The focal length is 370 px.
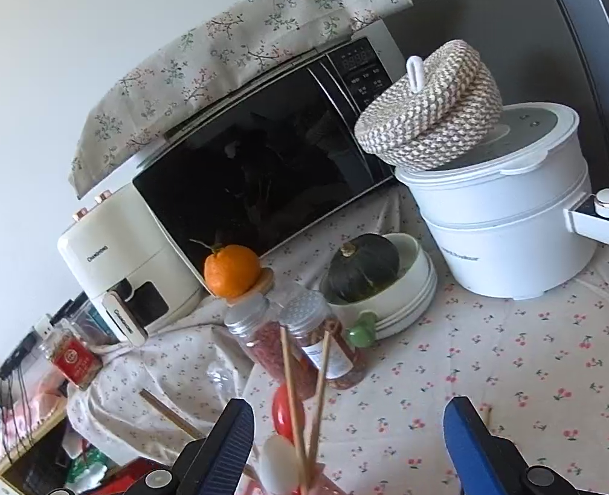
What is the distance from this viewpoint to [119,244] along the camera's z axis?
648 millimetres

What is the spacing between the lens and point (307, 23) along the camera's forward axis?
1.635ft

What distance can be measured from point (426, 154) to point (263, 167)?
30.7 cm

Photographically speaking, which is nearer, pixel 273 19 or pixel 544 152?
pixel 544 152

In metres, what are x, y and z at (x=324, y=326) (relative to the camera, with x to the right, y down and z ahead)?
(0.022, 0.089, 0.412)

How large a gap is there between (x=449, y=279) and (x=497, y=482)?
465mm

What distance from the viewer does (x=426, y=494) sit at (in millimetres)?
259

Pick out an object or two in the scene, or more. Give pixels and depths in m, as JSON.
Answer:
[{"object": "white electric pot", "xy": [505, 229], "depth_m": 0.336}, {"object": "black microwave", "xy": [264, 174], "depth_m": 0.594}, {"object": "woven lid", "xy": [433, 114], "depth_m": 0.316}, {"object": "cream air fryer", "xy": [125, 271], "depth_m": 0.656}]

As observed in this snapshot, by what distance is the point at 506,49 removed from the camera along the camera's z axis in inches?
18.62

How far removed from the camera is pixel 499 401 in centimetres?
29.8

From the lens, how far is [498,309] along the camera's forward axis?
39.7 cm

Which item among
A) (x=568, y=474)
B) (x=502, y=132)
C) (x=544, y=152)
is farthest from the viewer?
(x=502, y=132)

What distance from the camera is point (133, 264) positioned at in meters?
0.661

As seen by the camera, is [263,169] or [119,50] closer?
[263,169]

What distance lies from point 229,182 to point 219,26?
0.256 metres

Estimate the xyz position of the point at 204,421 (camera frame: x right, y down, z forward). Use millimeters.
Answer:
(-217, 350, 693)

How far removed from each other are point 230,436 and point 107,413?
77.2 centimetres

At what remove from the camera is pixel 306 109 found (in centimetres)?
56.7
